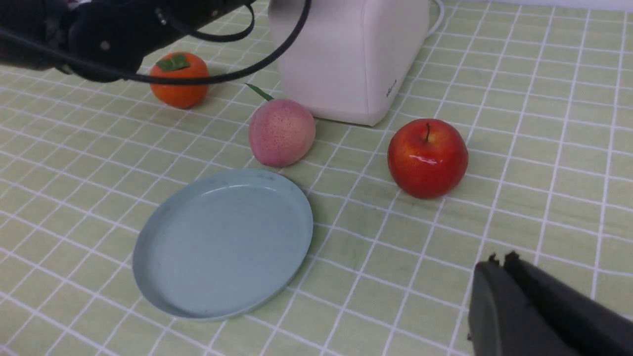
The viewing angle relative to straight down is 45 deg.
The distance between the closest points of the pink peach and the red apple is 101 mm.
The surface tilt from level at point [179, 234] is 1 deg.
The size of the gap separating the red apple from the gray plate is 90 mm.
